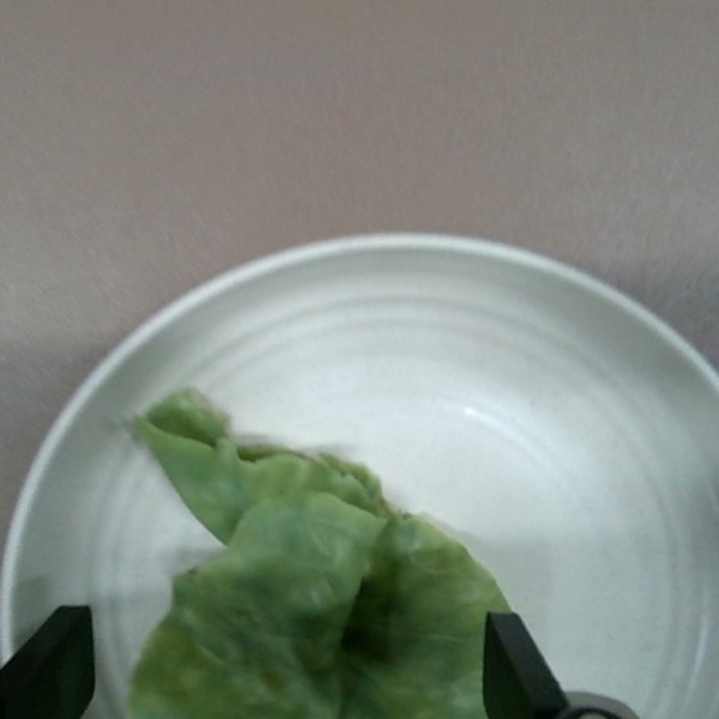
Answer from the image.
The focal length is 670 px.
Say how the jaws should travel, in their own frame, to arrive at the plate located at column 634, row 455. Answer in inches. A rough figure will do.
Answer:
4 inches to the right; 2 inches up; 1 inch forward
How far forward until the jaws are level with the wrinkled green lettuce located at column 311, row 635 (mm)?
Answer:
5 millimeters
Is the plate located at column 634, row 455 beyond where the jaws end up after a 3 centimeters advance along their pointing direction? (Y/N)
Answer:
N
